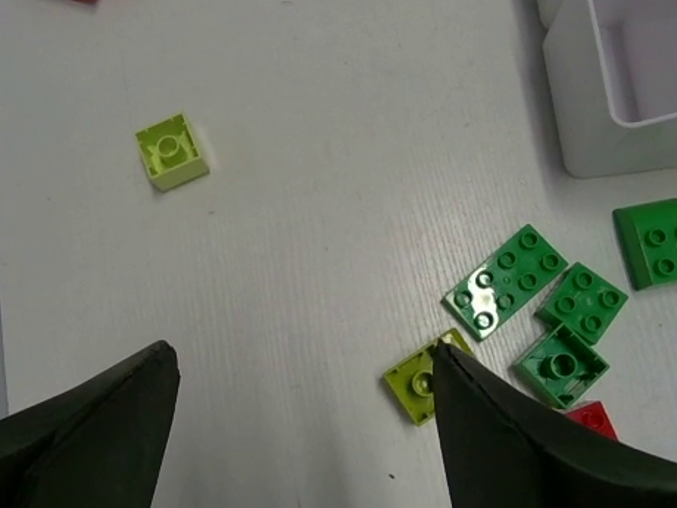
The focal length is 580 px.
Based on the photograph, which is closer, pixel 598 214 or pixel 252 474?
pixel 252 474

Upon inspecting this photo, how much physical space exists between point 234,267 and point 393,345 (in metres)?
0.101

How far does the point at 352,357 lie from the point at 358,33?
0.200 metres

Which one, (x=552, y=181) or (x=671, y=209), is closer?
(x=671, y=209)

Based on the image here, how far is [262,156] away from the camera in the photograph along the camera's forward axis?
0.349m

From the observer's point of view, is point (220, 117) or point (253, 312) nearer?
point (253, 312)

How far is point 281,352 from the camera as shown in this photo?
31.8cm

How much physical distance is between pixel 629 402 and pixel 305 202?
8.19 inches

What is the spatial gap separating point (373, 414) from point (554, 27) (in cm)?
23.8

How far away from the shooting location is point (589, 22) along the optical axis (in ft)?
0.928

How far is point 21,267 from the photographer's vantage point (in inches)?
13.40

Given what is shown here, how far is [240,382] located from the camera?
1.035 feet

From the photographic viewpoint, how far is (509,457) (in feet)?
0.286

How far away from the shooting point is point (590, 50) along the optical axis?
0.931 feet

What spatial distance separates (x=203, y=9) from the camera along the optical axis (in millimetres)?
378

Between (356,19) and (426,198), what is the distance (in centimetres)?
12.5

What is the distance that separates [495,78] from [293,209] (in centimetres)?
14.4

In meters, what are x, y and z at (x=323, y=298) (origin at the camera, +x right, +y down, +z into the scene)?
(-0.009, 0.025, 0.325)

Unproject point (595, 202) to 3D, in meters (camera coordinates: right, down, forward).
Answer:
(0.145, -0.029, 0.330)

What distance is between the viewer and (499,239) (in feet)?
1.075

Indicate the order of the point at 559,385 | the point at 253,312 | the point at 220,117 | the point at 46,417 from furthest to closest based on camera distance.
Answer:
the point at 220,117 → the point at 253,312 → the point at 559,385 → the point at 46,417

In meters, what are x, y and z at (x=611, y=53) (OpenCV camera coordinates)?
(0.160, -0.117, 0.346)

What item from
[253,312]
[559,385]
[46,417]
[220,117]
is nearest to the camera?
[46,417]
